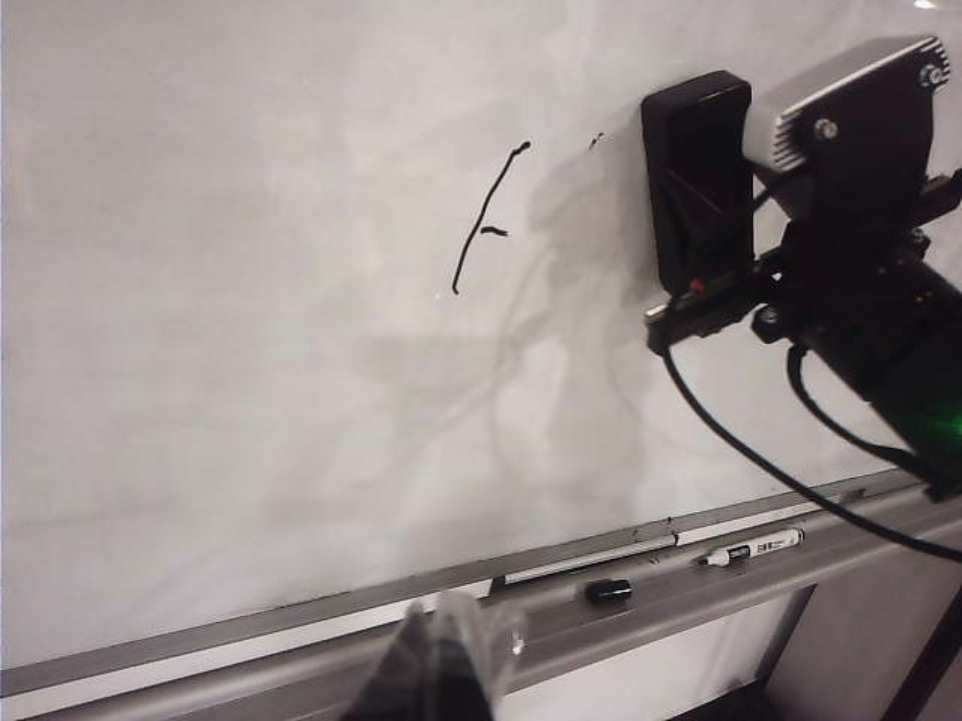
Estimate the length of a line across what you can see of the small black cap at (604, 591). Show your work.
Physical size ≈ 3.9 cm
Endpoints: (582, 595), (629, 587)
Size in pixels = √((629 - 582)² + (595 - 587)²) = 48 px
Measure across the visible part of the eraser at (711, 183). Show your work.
Physical size ≈ 5.6 cm
Endpoints: (648, 184), (751, 183)
Size in pixels = √((751 - 648)² + (184 - 183)²) = 103 px
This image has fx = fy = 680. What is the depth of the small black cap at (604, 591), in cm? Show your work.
Distance = focal length · physical size / size in pixels = 680 · 3.9 / 48 = 55.2 cm
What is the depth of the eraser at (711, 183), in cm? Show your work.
Distance = focal length · physical size / size in pixels = 680 · 5.6 / 103 = 37.0 cm
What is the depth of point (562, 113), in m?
0.339
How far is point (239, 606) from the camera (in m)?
0.395
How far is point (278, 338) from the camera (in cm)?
32.4
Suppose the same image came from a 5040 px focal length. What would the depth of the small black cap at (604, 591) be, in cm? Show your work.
Distance = focal length · physical size / size in pixels = 5040 · 3.9 / 48 = 409.5 cm
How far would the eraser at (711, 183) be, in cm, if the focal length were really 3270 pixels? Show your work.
Distance = focal length · physical size / size in pixels = 3270 · 5.6 / 103 = 177.8 cm
